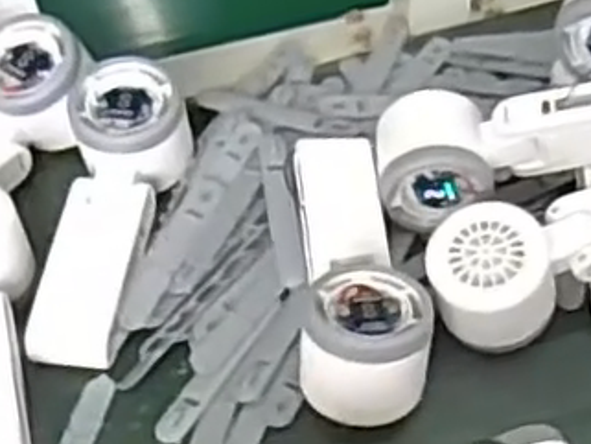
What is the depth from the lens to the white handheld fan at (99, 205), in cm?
58.3
